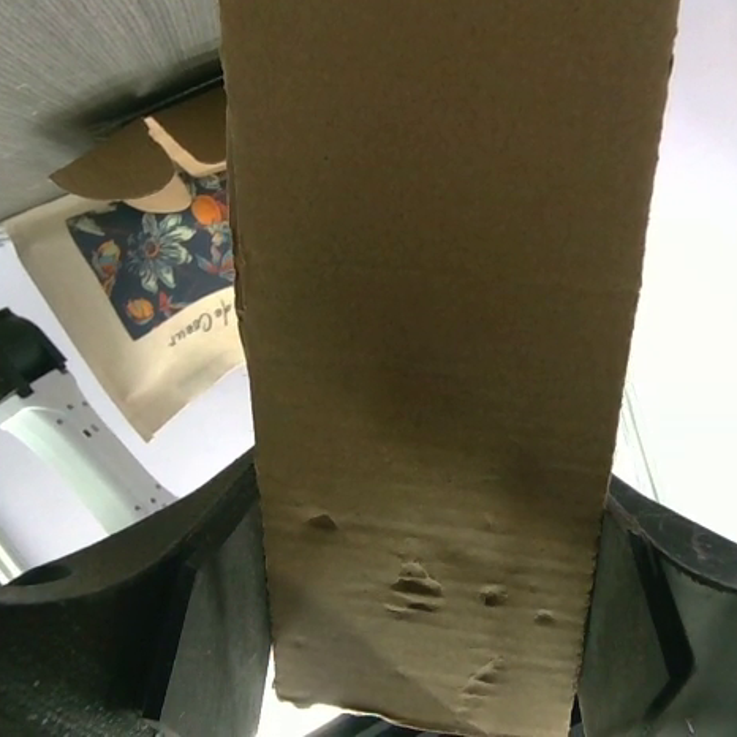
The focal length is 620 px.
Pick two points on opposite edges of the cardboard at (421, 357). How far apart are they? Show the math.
True span ≈ 5.3 cm
Opposite edges: (247, 357), (625, 357)
Apparent span = 625 − 247 = 378 px
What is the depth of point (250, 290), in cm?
8.6
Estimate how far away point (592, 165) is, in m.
0.073
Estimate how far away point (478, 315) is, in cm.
8.3
